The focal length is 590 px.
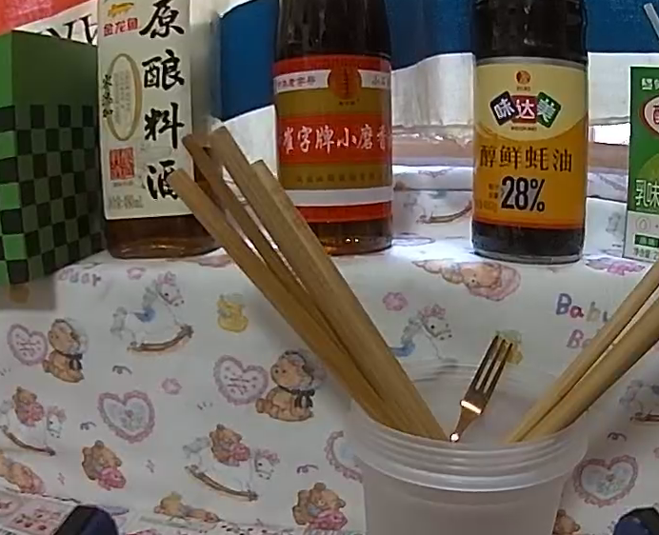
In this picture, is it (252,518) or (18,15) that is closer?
(252,518)

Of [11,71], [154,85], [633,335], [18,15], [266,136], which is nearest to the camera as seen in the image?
[633,335]

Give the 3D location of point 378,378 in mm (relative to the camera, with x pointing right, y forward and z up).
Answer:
(18, 217, -42)

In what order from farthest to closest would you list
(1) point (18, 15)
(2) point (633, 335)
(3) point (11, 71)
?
(1) point (18, 15) > (3) point (11, 71) > (2) point (633, 335)

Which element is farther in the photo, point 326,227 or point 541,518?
point 326,227

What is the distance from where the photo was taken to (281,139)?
301 mm

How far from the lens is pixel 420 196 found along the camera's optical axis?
1.218 ft

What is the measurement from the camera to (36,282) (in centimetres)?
29.5

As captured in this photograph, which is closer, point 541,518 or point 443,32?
point 541,518

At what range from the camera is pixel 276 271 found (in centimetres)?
21.0

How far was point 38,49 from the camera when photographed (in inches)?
10.51

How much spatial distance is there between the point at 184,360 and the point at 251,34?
0.185 m

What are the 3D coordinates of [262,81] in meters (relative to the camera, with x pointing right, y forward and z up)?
(-0.039, 0.321, 0.107)

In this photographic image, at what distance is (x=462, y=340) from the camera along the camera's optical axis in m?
0.266

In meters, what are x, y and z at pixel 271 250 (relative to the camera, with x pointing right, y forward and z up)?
(-0.021, 0.212, 0.006)

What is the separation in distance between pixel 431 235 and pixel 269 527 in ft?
0.630

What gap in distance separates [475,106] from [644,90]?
0.308 ft

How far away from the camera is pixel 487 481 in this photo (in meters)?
0.177

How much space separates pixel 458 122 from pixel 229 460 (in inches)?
8.71

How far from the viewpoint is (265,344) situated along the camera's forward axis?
0.923 feet

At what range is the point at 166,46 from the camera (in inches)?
11.39

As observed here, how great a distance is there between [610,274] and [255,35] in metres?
0.229

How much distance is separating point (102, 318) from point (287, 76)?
0.158 meters
